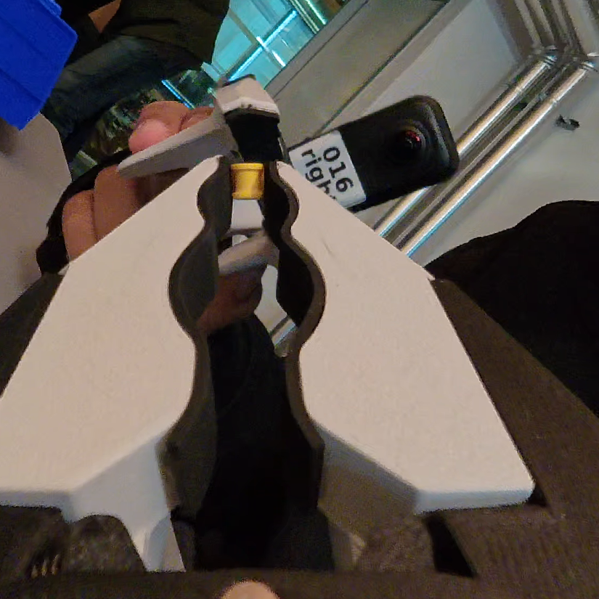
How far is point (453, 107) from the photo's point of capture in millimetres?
3331

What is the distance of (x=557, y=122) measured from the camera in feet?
10.16

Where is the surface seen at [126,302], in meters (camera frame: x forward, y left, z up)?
(0.089, 0.027, 0.000)

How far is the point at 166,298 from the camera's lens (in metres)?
0.09

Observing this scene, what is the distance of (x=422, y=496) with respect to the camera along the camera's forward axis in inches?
2.70

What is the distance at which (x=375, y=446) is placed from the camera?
0.238 feet

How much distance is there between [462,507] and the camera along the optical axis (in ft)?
0.22

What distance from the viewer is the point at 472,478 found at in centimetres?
7.0

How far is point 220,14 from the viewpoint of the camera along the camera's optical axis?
1.97 meters

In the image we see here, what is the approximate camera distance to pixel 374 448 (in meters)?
0.07
